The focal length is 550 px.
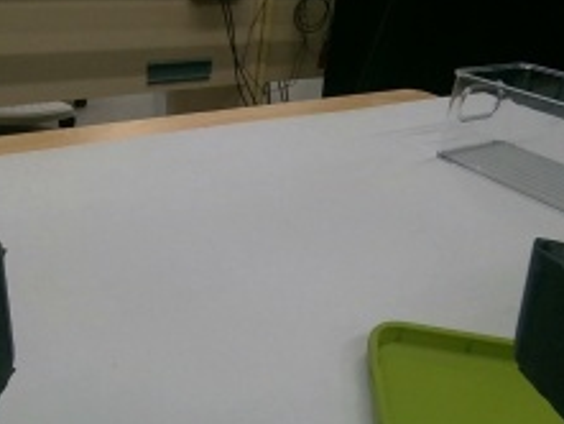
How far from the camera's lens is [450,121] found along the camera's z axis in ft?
1.590

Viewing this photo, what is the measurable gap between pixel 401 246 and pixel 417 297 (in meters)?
0.053

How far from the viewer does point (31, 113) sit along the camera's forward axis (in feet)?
6.301

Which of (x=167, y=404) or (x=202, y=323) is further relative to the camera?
(x=202, y=323)

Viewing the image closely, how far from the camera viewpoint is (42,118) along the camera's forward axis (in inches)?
76.94

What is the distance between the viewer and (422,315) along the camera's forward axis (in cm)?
28.6

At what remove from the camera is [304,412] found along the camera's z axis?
0.705 feet

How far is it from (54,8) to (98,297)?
4.211 feet

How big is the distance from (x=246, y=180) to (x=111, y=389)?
0.725ft

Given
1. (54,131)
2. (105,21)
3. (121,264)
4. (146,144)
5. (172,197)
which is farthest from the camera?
(105,21)

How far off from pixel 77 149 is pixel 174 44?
4.048 ft

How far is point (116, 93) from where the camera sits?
1.523 metres

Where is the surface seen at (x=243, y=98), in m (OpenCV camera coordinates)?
(-0.128, -0.365, 1.792)

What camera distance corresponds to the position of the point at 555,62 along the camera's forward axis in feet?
3.934

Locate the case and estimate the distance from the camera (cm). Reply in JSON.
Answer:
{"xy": [478, 422], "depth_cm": 22.3}

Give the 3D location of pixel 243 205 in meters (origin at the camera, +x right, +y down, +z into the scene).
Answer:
(-0.026, -0.004, 0.367)

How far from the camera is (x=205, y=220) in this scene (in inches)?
13.51
